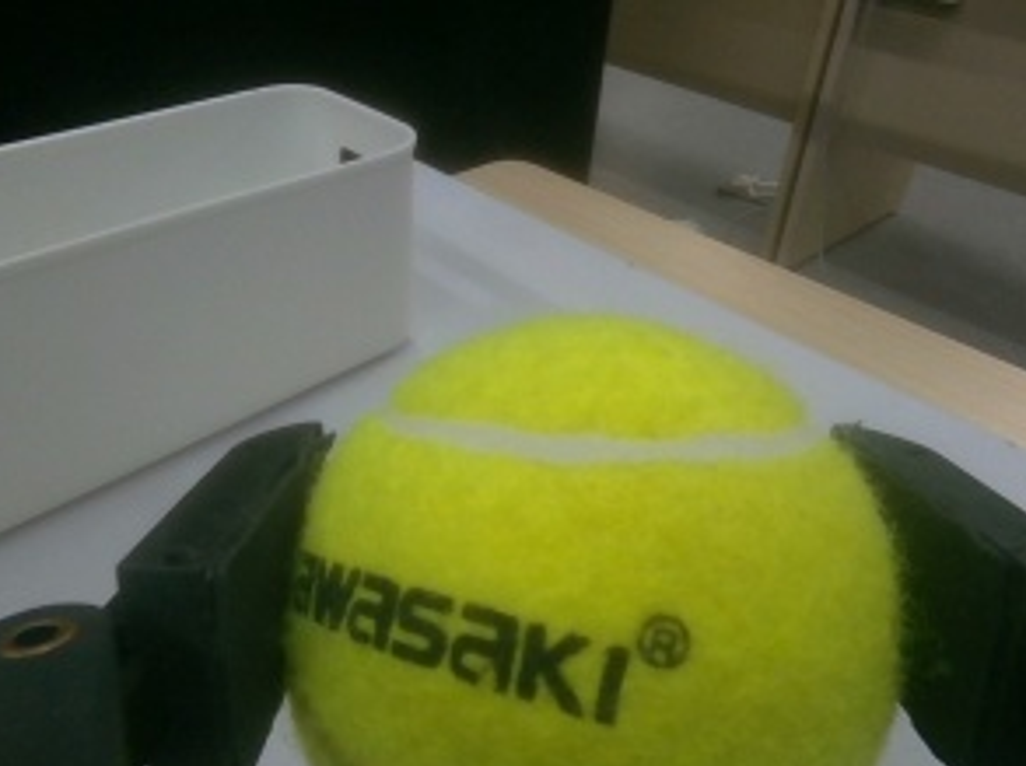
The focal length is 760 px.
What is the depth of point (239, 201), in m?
0.26
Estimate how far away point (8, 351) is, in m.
0.23
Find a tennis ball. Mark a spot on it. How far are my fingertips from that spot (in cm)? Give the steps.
Where the fingertips would meet: pixel (566, 464), depth: about 11.2 cm
Tennis ball: pixel (593, 613), depth: about 6.5 cm
Forward = object depth - fingertip depth = 6.5 - 11.2 = -4.7 cm
Right of the fingertips: about -0.1 cm
Down from the fingertips: about 1.0 cm
Distance = sqrt(forward^2 + right^2 + down^2) = sqrt((-4.7)^2 + (-0.1)^2 + 1.0^2) = 4.8 cm
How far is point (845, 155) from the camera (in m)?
1.68
